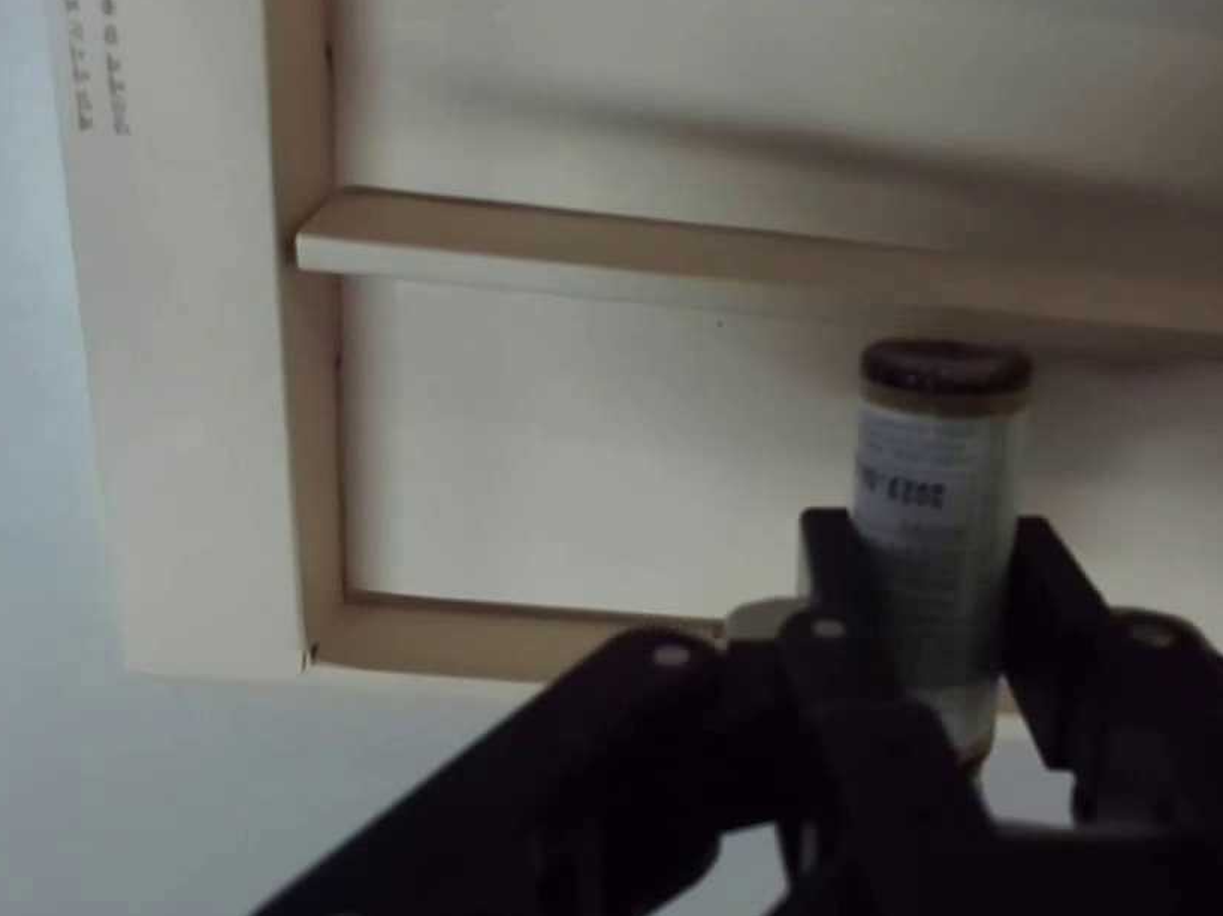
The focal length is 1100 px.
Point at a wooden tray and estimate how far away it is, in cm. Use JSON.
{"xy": [198, 416], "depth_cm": 20.1}
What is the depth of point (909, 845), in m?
0.09
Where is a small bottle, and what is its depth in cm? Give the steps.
Location: (941, 498)
Edge pixels: (862, 543), (1007, 557)
Size in the image = √((1007 - 862)² + (557 - 543)²) = 146 px
Real size ≈ 2.1 cm
Distance = focal length × real size / size in the image = 1100 × 2.1 / 146 = 15.8 cm
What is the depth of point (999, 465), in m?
0.16
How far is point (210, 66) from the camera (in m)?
0.18
